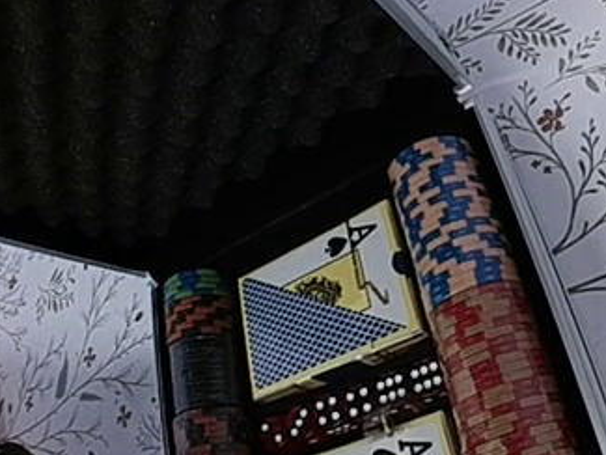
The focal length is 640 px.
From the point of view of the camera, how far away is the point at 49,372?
1.477 feet

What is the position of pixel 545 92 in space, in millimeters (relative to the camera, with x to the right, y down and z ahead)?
(113, -64, 278)

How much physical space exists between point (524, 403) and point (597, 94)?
14.9cm

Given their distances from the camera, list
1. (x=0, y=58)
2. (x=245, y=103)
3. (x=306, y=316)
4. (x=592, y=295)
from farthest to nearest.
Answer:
(x=306, y=316) > (x=245, y=103) > (x=592, y=295) > (x=0, y=58)

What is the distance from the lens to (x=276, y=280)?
0.303 m

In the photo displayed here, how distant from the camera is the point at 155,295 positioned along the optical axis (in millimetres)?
342

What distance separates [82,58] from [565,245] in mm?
201

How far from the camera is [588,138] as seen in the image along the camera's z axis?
256 mm

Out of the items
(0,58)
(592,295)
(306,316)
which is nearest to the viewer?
(0,58)

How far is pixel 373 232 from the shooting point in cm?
27.7

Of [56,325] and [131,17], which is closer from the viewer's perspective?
[131,17]

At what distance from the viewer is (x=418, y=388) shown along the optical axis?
0.243 meters

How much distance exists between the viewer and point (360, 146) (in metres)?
0.278

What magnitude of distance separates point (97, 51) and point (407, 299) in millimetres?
152

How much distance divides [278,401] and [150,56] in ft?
0.533

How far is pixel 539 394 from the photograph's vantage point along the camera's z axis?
0.196 m

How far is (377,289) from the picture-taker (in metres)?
0.265

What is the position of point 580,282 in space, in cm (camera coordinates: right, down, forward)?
(11.1, 2.3, 23.7)

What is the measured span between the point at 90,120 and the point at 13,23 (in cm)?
6.2

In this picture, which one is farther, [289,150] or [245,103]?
[289,150]

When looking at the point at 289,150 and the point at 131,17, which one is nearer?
the point at 131,17

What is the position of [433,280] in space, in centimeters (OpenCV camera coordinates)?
(4.8, 2.0, 23.0)

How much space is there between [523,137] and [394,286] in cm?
9.3
